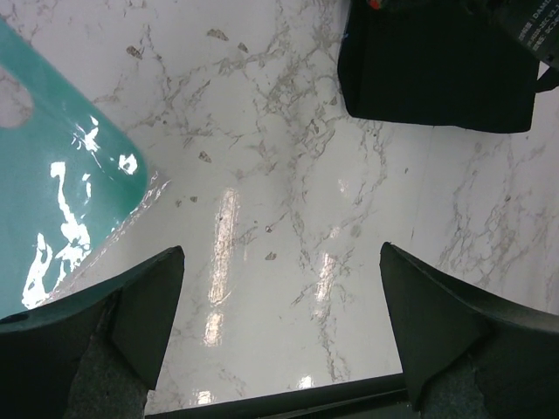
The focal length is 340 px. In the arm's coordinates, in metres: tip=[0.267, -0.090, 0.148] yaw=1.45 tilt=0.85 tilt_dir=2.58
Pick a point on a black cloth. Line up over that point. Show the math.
Black cloth: at (430, 65)
Going straight down, the gripper lands at: (206, 213)
Offset right in the image ≈ 0.193 m
Offset up in the image ≈ 0.126 m
Image right, in the arm's axes = (cos(yaw), sin(yaw)) = (cos(1.45), sin(1.45)) = (0.121, 0.993)
Image up, in the arm's axes = (-sin(yaw), cos(yaw)) = (-0.993, 0.121)
Move = offset right × image right + offset up × image up = 0.193 × (0.121, 0.993) + 0.126 × (-0.993, 0.121) = (-0.102, 0.207) m
Goal = tip + move = (0.267, -0.090) + (-0.102, 0.207) = (0.165, 0.117) m
Length of the move = √((-0.102)² + 0.207²) = 0.231 m
Lined up before the move (within 0.02 m)? 0.231 ≥ 0.02, so no
